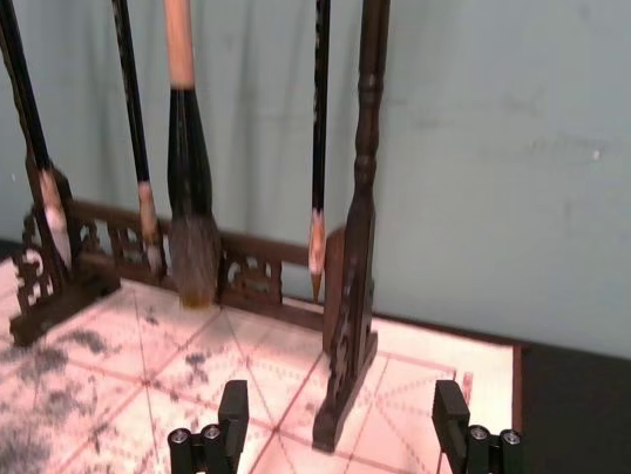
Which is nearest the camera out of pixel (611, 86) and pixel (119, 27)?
pixel (119, 27)
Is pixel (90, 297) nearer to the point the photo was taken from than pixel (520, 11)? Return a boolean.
False
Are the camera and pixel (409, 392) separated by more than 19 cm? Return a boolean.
True
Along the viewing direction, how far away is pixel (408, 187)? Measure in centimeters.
36.8
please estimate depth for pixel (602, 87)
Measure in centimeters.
30.4
